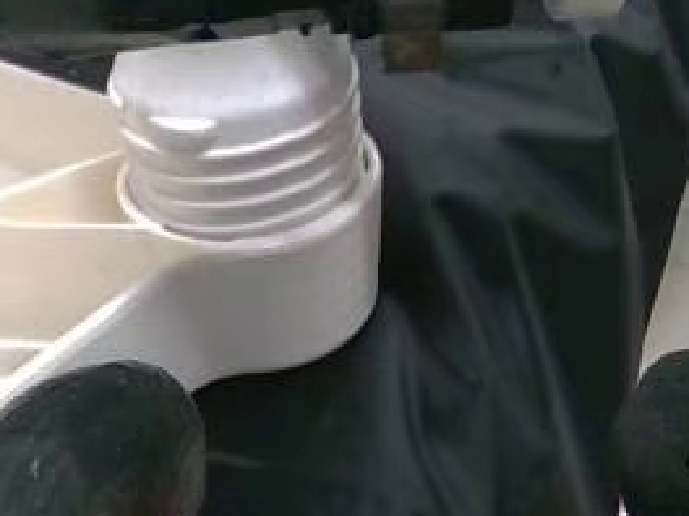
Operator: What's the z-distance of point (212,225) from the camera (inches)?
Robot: Around 7 inches
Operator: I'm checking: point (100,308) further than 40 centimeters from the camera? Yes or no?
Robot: No
